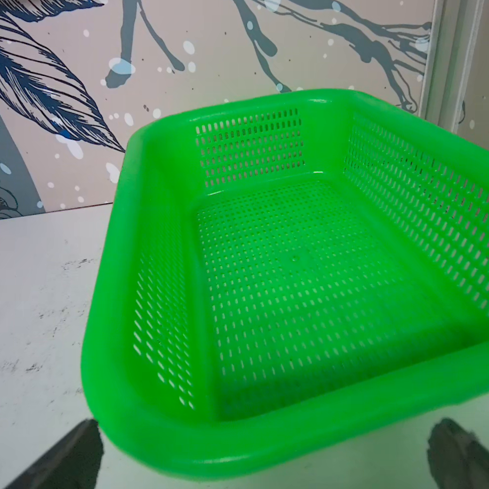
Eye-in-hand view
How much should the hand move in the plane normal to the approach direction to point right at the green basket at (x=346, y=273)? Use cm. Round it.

Move 7 centimetres to the right and 7 centimetres down.

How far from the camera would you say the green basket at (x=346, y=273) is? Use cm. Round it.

The green basket sits about 30 centimetres away.

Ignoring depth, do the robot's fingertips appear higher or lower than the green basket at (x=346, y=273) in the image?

The robot's fingertips are lower in the image.

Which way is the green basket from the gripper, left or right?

Easy: right.

